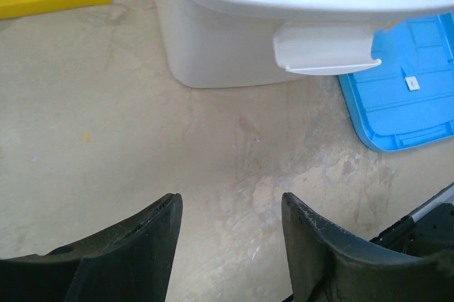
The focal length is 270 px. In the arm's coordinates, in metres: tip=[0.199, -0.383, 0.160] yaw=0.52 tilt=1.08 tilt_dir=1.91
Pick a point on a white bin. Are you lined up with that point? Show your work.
White bin: at (241, 42)
Going straight down, the gripper lands at: (192, 203)
Gap right in the image ≈ 0.014 m
Gap up in the image ≈ 0.115 m
Image right, in the arm's axes = (cos(yaw), sin(yaw)) = (cos(0.52), sin(0.52)) = (0.868, 0.497)
Image up, in the arm's axes = (-sin(yaw), cos(yaw)) = (-0.497, 0.868)
Move = gap right × image right + gap up × image up = 0.014 × (0.868, 0.497) + 0.115 × (-0.497, 0.868) = (-0.045, 0.107) m
New position = tip + move = (0.199, -0.383) + (-0.045, 0.107) = (0.154, -0.276) m
Length of the move = √((-0.045)² + 0.107²) = 0.116 m
Lined up (within 0.02 m)? 0.116 ≥ 0.02, so no
